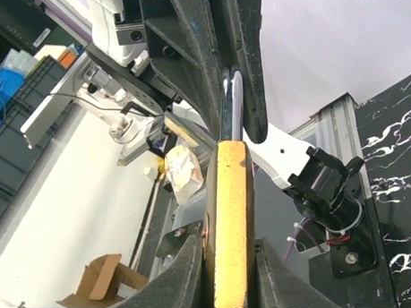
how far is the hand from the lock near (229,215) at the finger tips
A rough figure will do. 4 centimetres
